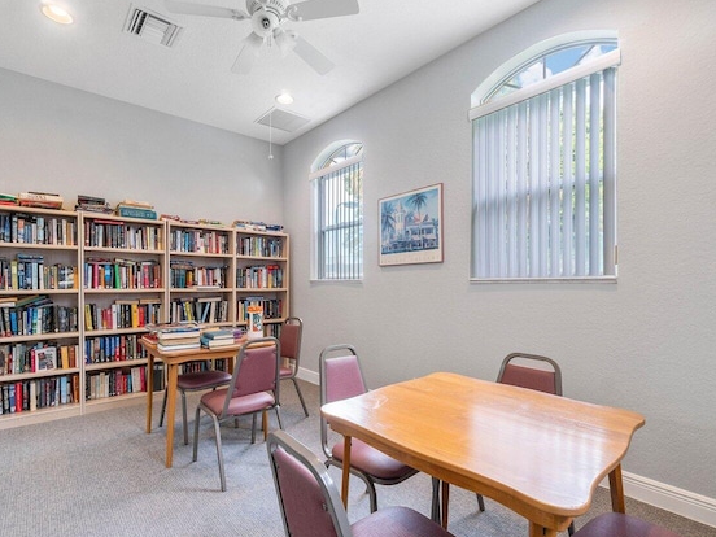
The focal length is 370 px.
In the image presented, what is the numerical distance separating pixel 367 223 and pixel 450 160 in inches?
43.9

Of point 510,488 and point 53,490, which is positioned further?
point 53,490

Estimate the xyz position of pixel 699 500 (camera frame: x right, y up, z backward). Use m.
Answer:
(1.73, -1.18, -1.92)

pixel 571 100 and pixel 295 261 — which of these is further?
pixel 295 261

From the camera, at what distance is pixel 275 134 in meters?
4.73

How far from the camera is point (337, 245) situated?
4.34m

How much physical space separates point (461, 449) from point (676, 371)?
1644mm

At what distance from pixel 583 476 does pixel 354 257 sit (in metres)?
3.25

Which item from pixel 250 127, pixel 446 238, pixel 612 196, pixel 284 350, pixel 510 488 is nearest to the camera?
pixel 510 488

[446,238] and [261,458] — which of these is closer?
[261,458]

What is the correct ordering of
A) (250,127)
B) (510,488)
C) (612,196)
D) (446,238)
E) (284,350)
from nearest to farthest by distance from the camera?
(510,488) < (612,196) < (446,238) < (284,350) < (250,127)

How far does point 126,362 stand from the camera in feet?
11.6

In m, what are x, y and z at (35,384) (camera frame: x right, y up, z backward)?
(-2.82, -1.01, -3.10)

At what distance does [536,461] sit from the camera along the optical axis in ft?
3.43

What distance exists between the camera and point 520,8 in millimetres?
2584

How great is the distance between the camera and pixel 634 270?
2138mm

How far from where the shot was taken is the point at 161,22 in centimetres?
265

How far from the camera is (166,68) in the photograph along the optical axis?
3212 millimetres

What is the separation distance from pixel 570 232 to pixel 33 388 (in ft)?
14.5

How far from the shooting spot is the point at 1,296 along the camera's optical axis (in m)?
3.05

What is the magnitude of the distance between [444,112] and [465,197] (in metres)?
0.77

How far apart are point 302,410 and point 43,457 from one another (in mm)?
1923

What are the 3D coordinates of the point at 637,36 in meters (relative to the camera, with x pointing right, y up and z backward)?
(1.59, 1.32, -2.15)
